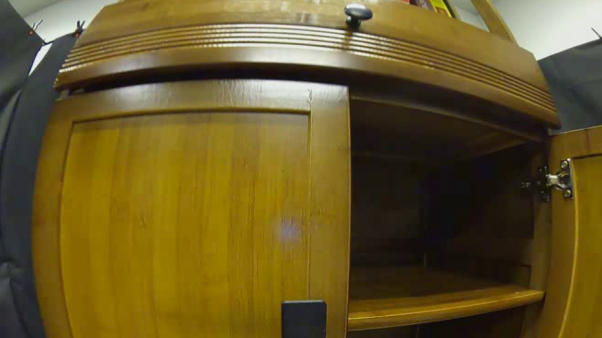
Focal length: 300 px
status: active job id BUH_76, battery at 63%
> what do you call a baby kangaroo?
a joey
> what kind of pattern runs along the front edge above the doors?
it has thin parallel grooves running lengthwise across the wood.
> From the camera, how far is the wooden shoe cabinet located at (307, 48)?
23.8 cm
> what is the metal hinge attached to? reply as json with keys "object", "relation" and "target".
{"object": "metal hinge", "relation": "on", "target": "right cabinet door"}
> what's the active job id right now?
the active job id is BUH_76.
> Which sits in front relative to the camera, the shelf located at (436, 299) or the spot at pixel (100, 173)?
the spot at pixel (100, 173)
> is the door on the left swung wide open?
no, the left door is shut.
